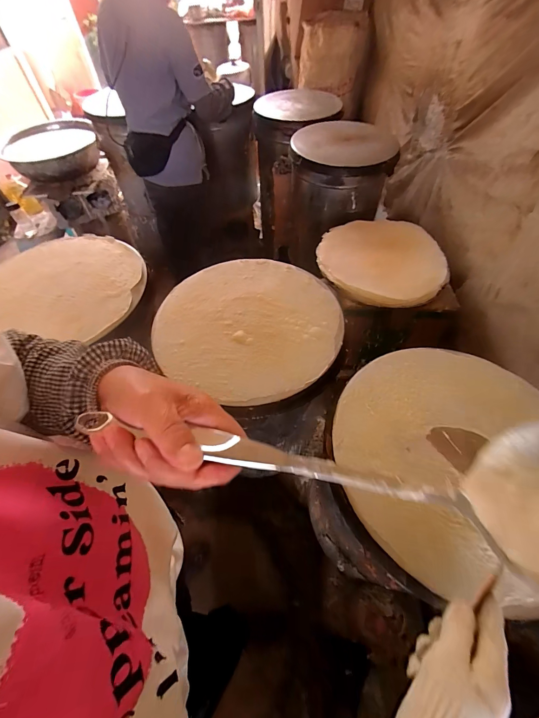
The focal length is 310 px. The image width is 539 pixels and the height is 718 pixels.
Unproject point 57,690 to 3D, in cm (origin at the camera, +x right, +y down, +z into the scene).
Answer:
(-11.9, 18.7, 17.4)

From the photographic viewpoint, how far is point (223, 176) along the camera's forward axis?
175.5cm

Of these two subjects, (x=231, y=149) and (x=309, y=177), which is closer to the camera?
(x=309, y=177)

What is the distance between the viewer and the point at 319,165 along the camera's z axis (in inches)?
42.26

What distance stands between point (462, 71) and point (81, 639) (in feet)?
5.132

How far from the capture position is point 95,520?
263mm

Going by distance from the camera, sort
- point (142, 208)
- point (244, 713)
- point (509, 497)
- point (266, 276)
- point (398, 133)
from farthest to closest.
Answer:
point (142, 208)
point (398, 133)
point (244, 713)
point (266, 276)
point (509, 497)

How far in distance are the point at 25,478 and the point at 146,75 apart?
1.579 metres

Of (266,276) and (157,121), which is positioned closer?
(266,276)

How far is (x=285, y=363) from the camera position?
56.8 centimetres

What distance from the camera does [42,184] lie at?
1.757 meters

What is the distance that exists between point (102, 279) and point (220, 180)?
1347 millimetres

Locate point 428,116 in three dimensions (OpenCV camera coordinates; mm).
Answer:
(612, -935, 1187)

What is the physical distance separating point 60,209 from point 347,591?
233.7cm

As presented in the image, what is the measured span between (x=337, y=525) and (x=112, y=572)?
0.448 m

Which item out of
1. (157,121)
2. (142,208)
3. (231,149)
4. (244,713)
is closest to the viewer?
(244,713)

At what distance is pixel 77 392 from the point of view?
24.3 centimetres

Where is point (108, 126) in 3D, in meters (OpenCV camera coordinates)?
(-0.783, -1.128, 1.494)

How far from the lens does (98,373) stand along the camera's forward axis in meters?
0.240

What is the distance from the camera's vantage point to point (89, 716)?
18.1 centimetres

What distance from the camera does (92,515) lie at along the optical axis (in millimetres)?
264

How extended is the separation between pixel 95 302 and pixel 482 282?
1.084 metres

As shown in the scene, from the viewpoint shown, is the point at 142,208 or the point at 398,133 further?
the point at 142,208
